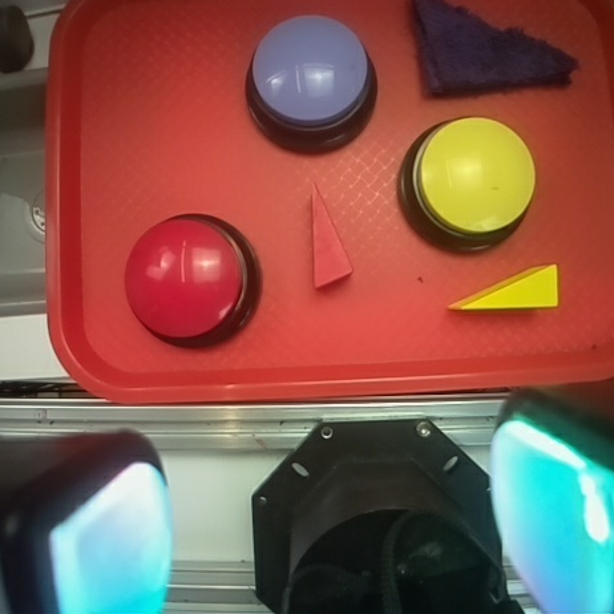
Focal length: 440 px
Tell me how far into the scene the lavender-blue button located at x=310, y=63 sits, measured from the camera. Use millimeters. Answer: approximately 268 mm
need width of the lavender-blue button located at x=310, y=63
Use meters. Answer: approximately 0.072 m
